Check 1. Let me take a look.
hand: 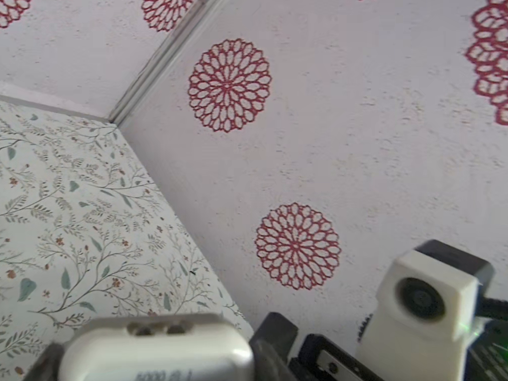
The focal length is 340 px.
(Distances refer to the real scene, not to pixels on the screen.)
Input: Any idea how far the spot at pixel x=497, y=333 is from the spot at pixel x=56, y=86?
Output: 30.1 inches.
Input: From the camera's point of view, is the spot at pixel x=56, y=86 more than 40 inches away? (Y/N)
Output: N.
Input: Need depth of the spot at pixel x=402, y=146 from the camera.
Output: 28.6 inches.
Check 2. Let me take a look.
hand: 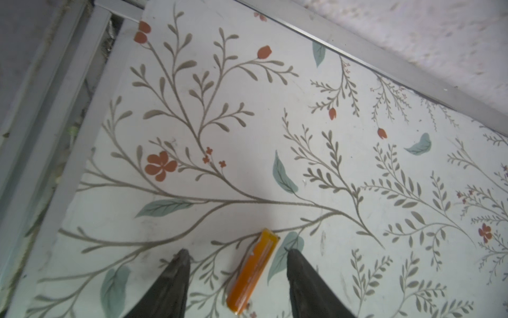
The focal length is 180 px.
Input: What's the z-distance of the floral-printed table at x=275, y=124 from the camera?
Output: 4.6 inches.
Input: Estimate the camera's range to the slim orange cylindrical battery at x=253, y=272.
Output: 3.9 inches.
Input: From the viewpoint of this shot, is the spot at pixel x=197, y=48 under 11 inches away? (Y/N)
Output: Y.
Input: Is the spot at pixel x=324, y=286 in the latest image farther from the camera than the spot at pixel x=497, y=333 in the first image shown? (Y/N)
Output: N.
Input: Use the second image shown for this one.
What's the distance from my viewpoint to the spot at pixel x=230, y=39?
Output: 4.5 inches.
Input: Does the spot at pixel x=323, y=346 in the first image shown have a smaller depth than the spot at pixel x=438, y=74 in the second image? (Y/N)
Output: N.
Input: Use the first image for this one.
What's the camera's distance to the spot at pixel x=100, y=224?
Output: 21.5 inches.
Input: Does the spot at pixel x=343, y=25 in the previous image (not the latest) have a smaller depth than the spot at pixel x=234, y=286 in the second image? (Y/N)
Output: N.
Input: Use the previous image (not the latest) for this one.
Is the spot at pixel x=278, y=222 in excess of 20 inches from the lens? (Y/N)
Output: Y.
